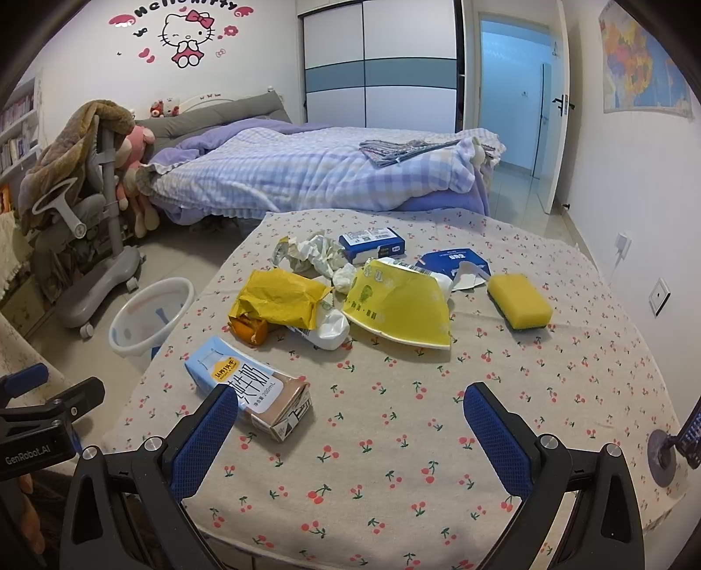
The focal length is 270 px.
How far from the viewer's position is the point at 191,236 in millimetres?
1301

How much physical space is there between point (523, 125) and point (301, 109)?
9.808ft

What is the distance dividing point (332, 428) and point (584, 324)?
0.375 meters

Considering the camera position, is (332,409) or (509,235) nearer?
(332,409)

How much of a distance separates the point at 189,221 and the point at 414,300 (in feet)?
4.236

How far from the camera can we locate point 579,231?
1.223 meters

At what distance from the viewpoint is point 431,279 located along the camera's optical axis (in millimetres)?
258

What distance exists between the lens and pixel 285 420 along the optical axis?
0.191 metres

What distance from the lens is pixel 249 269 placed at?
16.17 inches

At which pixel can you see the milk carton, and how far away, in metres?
(250, 388), 0.204 metres

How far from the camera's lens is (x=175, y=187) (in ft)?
3.217

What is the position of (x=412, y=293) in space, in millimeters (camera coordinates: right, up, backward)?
(58, 14, -258)

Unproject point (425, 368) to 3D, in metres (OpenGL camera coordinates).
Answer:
(0.071, -0.059, -0.256)

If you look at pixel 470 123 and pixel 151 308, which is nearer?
pixel 151 308

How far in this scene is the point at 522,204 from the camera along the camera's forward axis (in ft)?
5.767

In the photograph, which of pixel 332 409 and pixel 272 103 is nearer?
pixel 332 409

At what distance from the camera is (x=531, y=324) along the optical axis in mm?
275

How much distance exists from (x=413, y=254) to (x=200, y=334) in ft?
1.092

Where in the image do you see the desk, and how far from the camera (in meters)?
(570,395), 0.215 meters
